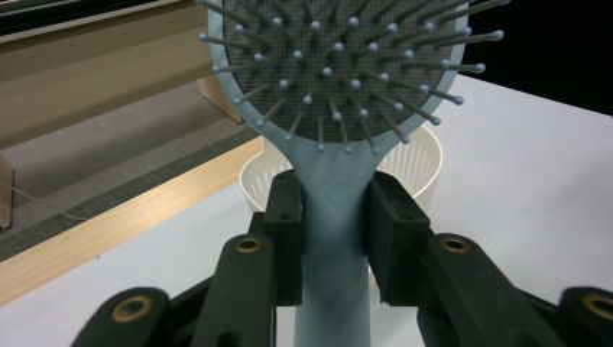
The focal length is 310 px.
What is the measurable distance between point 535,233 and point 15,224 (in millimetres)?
1833

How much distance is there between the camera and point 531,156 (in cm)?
37.4

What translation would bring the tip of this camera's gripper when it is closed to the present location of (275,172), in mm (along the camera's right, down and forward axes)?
(-37, -8, 165)

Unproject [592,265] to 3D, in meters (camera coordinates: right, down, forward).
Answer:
(0.243, 0.078, 0.265)

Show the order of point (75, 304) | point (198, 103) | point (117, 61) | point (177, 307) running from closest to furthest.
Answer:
point (177, 307)
point (75, 304)
point (117, 61)
point (198, 103)

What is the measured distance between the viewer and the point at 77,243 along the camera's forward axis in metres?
0.375

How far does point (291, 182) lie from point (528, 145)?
1.353 feet

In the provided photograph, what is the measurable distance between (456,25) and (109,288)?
1.146 feet

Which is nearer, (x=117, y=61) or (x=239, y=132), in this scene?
(x=117, y=61)

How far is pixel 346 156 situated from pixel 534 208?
322 mm

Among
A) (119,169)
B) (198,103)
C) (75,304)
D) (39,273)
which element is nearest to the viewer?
(75,304)

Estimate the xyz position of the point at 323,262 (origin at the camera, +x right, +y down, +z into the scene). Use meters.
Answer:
(0.005, 0.026, 0.093)

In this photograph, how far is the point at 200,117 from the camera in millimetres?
1931

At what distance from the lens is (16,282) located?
34.0cm

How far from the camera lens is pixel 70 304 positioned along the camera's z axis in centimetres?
29.0

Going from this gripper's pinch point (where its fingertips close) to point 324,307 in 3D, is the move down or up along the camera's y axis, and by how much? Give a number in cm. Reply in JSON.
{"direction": "down", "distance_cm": 3.3}

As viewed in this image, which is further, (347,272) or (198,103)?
(198,103)

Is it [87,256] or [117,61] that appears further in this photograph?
[117,61]

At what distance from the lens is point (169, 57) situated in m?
1.434

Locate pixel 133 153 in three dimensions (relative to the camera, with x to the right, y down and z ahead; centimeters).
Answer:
(-94.0, -10.9, 169.7)

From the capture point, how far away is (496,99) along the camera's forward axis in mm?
480

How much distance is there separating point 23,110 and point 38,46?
0.261 meters

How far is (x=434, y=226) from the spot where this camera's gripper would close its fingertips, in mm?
236

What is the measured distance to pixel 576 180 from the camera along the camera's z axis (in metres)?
0.339

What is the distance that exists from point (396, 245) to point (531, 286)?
25.6 cm

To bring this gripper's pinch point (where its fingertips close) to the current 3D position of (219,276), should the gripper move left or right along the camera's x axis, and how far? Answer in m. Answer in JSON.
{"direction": "left", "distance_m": 0.026}

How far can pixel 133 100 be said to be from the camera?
144.1cm
